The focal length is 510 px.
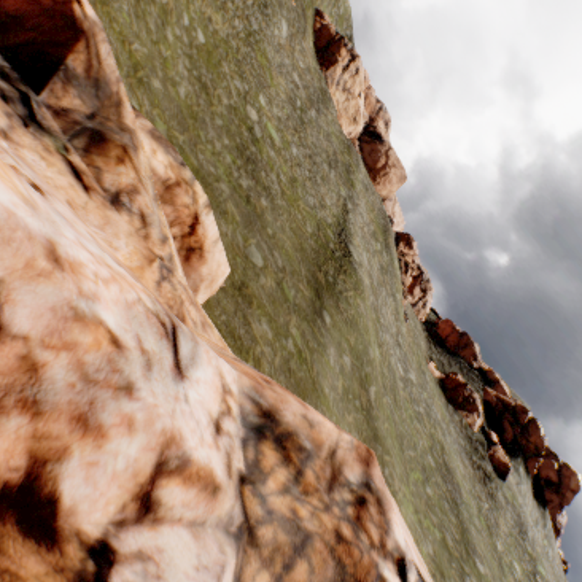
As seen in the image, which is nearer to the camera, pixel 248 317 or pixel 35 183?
pixel 35 183

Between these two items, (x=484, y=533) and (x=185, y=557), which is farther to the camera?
(x=484, y=533)

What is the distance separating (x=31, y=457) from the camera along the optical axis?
390 centimetres

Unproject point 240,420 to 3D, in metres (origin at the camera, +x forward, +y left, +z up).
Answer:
(6.88, 0.60, -1.60)

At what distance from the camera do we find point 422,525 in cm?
3043

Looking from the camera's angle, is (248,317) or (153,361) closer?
(153,361)

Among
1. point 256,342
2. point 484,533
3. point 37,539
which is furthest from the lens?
point 484,533

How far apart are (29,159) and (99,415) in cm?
724

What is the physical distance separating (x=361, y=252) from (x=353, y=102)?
29265 millimetres

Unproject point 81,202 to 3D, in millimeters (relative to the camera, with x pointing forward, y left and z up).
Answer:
(10347, 4047, 1799)

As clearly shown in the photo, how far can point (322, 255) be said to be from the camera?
110ft

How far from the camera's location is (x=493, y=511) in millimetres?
49336

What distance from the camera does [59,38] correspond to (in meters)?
12.3

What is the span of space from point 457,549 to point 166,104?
103 feet

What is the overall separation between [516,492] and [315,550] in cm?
6042

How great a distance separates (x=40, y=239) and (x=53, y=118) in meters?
9.25

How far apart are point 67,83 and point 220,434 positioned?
391 inches

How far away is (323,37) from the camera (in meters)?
59.7

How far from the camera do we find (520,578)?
4605 cm

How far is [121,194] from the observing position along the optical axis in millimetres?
11651

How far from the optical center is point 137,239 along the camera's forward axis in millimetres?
11451

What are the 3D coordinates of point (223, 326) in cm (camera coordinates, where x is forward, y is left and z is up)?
(1930, 237, -118)

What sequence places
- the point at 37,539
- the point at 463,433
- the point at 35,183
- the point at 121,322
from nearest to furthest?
the point at 37,539 → the point at 121,322 → the point at 35,183 → the point at 463,433
